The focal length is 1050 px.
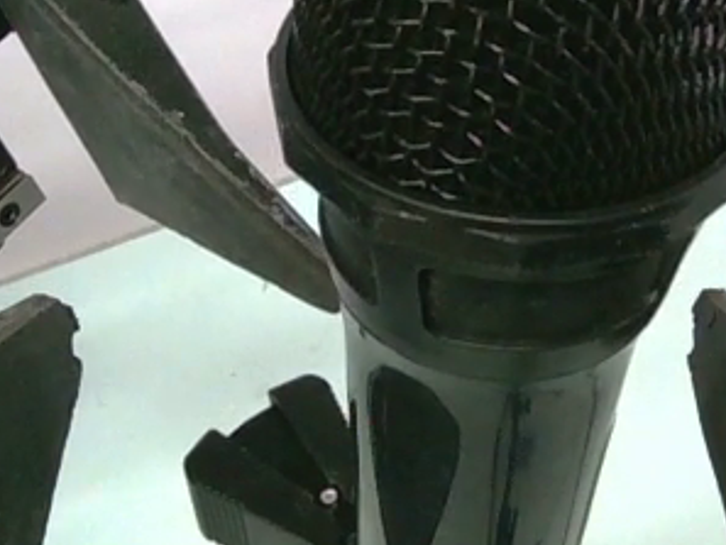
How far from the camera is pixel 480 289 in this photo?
0.345 ft

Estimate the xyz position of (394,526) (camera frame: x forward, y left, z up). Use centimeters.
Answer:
(15.6, -0.5, -3.7)

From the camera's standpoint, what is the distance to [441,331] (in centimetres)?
11.3

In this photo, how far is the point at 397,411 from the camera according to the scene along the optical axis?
13.3cm

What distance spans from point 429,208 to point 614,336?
0.030 m

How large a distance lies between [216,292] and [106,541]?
18.5cm

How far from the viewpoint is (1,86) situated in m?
0.689

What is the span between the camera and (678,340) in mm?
635

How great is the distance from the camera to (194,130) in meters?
0.205

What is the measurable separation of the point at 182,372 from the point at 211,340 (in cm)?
2.9

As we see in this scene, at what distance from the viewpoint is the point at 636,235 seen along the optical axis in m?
0.099

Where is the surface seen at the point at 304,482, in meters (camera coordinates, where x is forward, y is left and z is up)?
(0.224, 0.012, -0.043)

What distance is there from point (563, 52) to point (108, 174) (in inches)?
6.53

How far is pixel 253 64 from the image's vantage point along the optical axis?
2.513 feet

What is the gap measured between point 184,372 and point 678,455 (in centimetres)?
29.0

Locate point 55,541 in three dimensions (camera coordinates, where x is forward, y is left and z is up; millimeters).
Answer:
(569, 162, -141)

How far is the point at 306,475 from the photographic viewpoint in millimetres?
225
